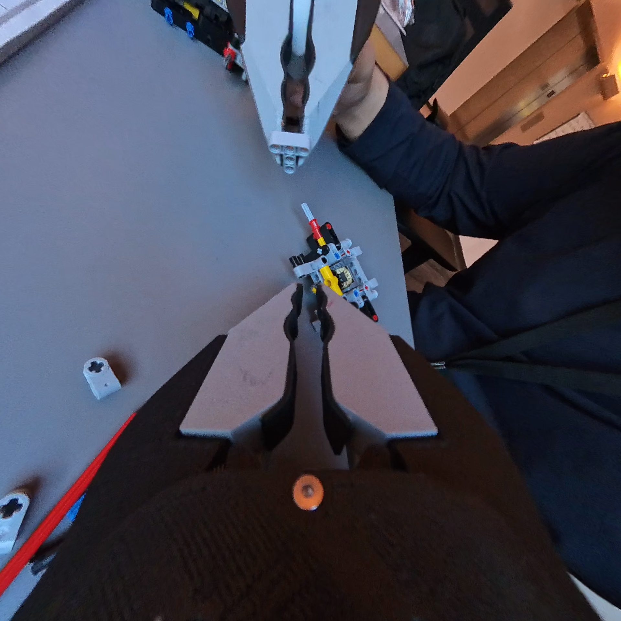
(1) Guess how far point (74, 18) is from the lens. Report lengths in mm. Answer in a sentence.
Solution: I'd estimate 159 mm.
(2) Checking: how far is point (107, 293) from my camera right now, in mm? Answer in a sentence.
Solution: I'd say 119 mm.
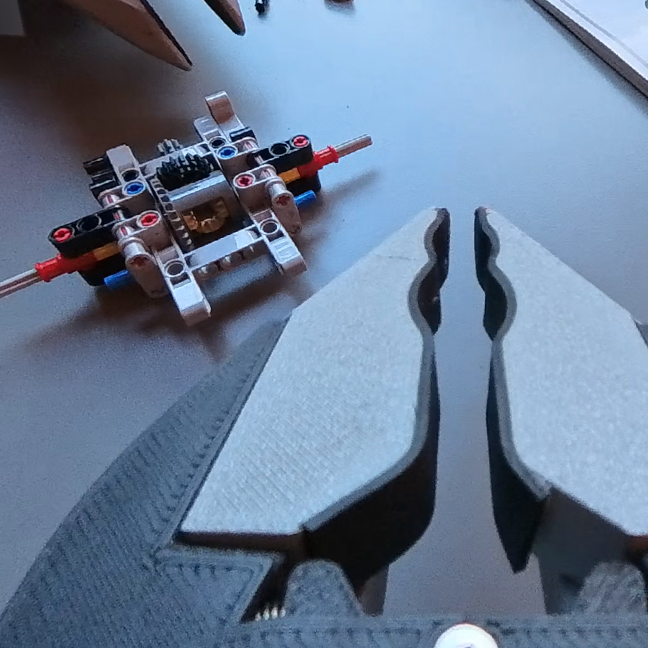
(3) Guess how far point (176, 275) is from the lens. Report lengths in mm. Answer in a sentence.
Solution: I'd estimate 198 mm.
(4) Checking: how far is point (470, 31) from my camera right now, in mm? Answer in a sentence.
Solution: I'd say 258 mm.
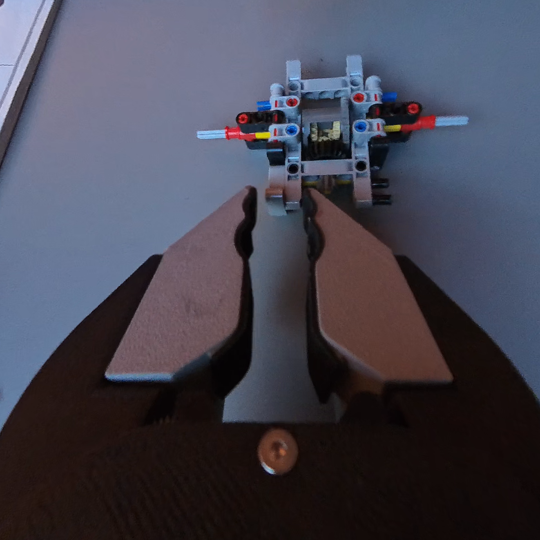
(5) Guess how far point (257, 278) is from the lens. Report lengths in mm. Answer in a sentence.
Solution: I'd estimate 162 mm.
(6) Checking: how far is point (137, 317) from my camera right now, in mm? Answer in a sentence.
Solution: I'd say 79 mm.
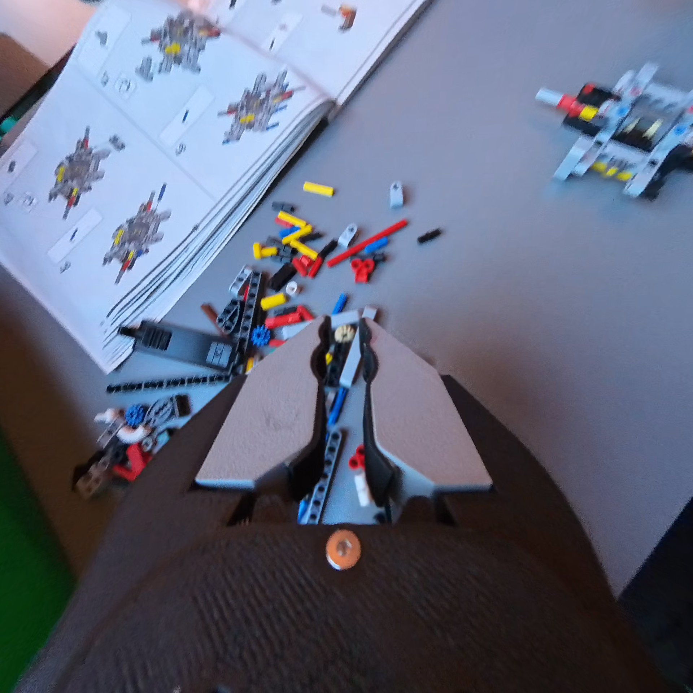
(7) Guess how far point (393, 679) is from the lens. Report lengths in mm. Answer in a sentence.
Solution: I'd estimate 38 mm.
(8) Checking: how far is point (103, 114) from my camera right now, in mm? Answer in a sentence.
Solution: I'd say 241 mm.
